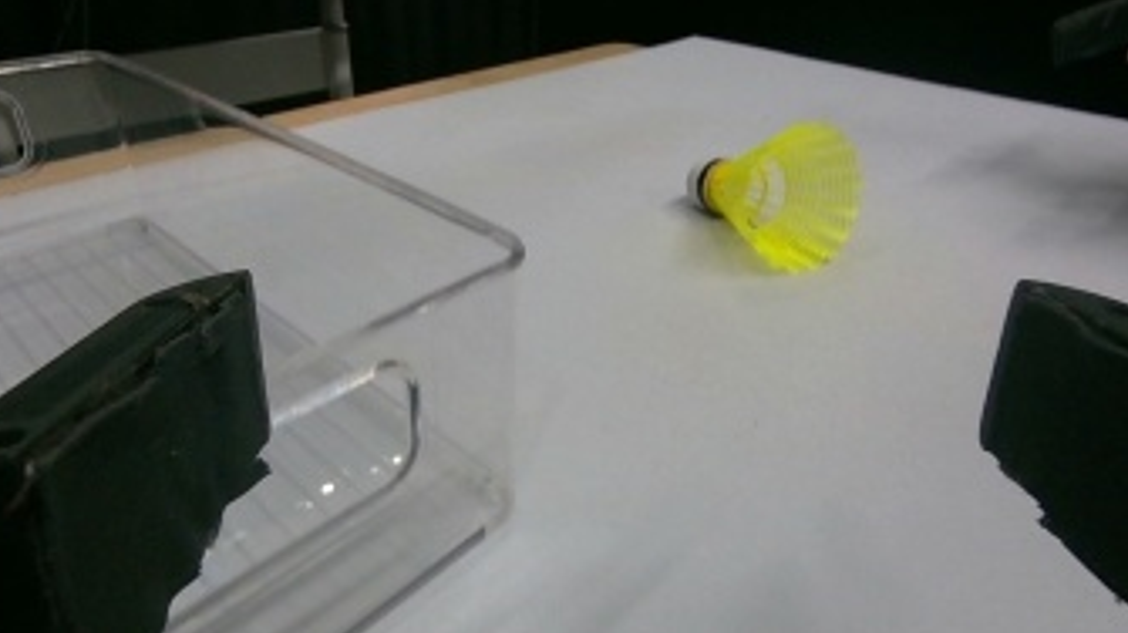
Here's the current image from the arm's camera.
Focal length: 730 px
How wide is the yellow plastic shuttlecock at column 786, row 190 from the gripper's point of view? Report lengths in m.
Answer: 0.059m
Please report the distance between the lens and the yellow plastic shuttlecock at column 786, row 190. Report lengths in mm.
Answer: 332mm
